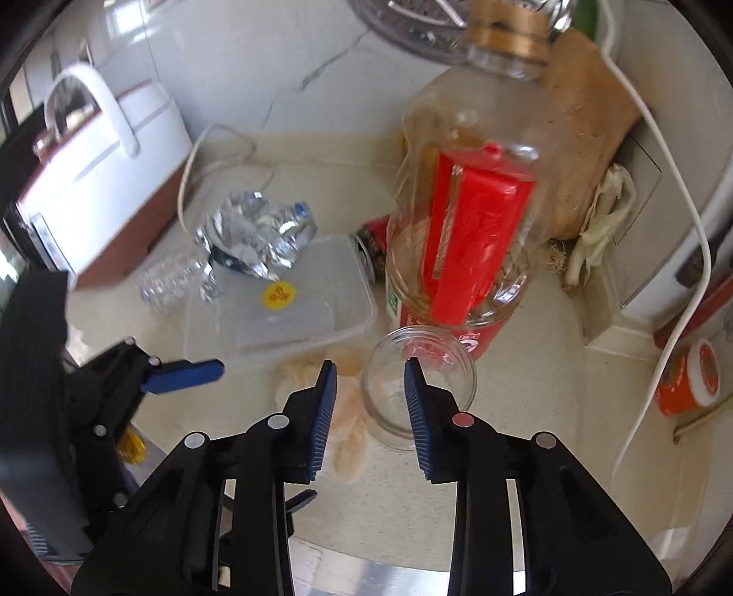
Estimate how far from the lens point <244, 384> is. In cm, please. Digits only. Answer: 23.8
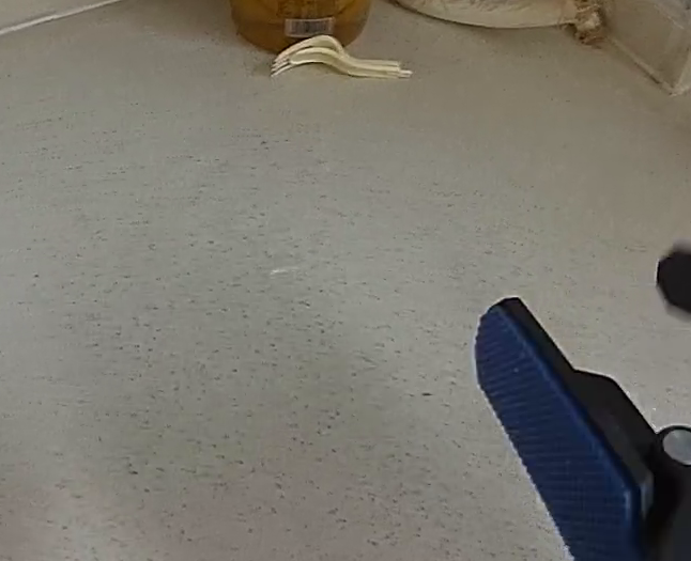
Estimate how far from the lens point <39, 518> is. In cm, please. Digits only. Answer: 22.7
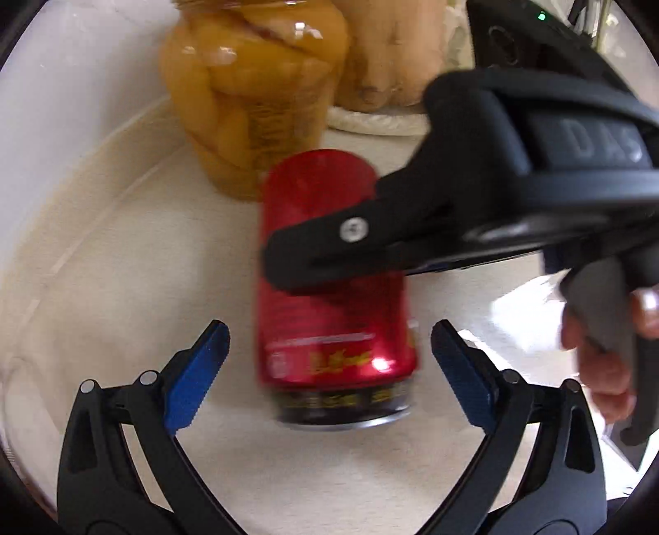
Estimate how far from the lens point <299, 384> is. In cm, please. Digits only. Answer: 7.4
